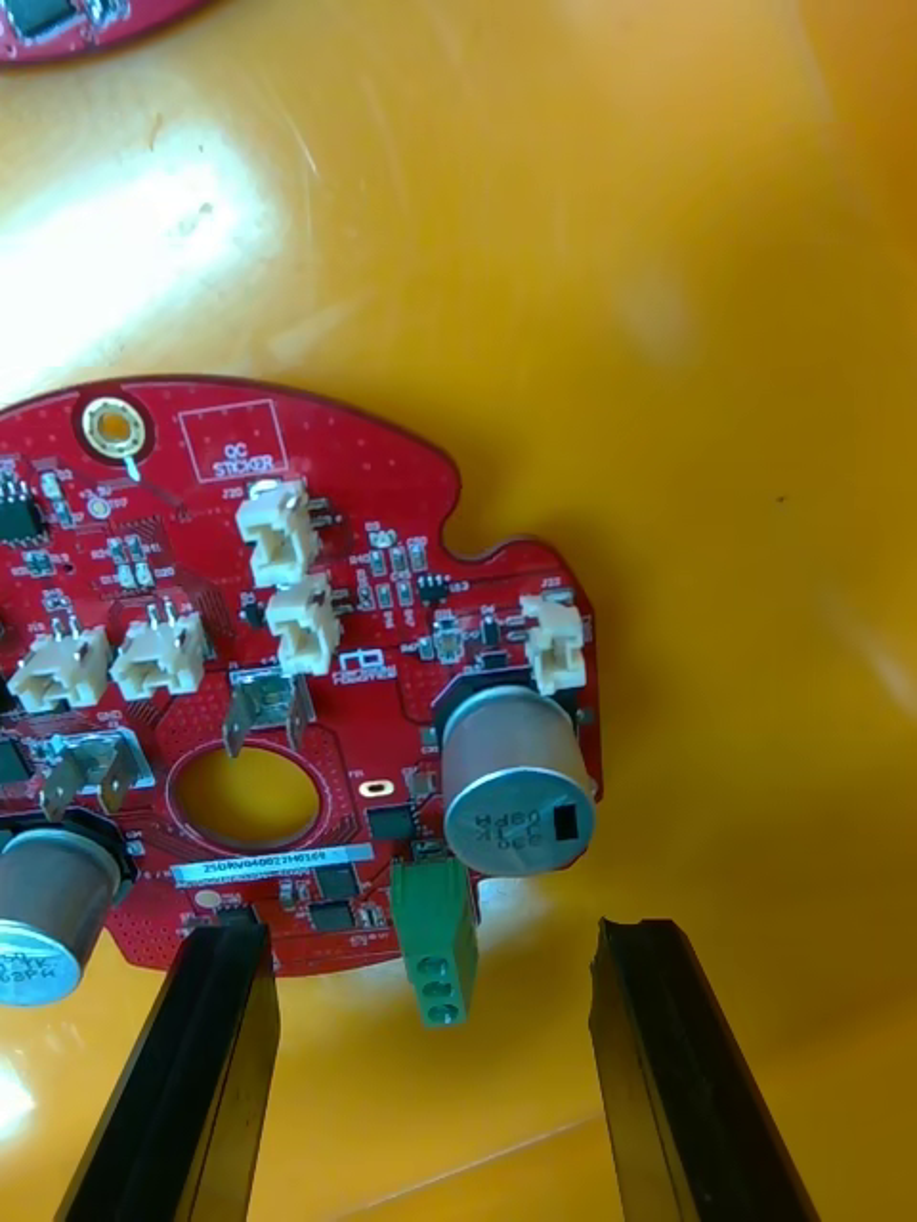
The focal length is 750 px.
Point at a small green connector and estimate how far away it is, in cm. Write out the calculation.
Location: (438, 925)
Edge pixels: (425, 857), (453, 1024)
Apparent size = √((453 - 425)² + (1024 - 857)²) = 169 px
True size ≈ 2.1 cm
Depth = focal length × true size / apparent size = 750 × 2.1 / 169 = 9.3 cm
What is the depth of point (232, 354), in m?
0.085
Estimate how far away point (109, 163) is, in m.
0.079
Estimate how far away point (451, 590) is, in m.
0.083
